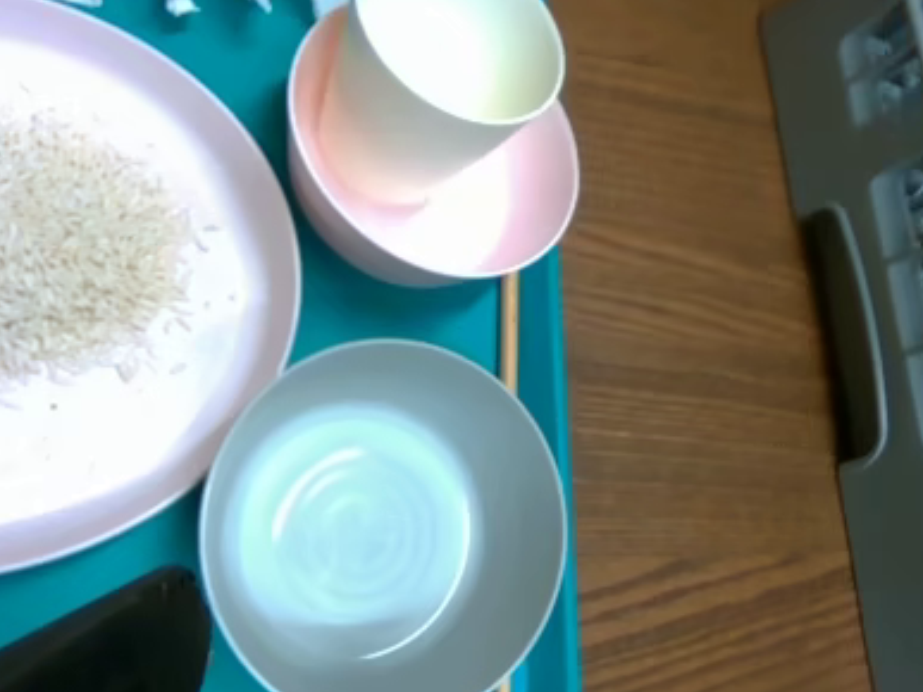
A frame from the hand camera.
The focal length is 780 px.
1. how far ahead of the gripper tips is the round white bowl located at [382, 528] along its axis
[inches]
6.0 in
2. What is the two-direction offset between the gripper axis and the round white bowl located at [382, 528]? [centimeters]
left: 7.1 cm / down: 11.6 cm
